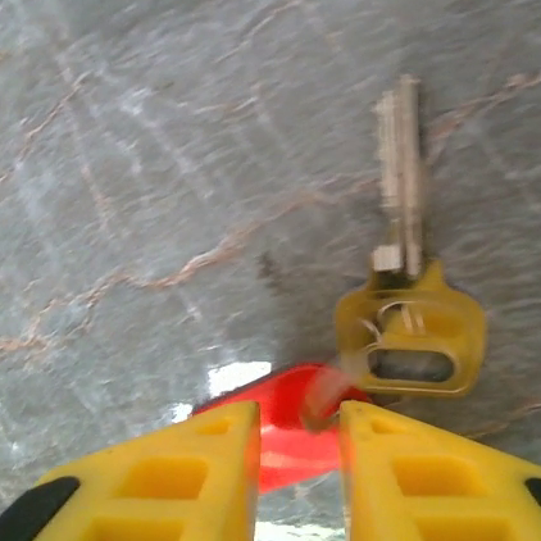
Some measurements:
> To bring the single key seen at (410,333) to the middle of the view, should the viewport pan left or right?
right
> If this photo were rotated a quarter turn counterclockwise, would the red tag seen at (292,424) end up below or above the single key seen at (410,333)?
below
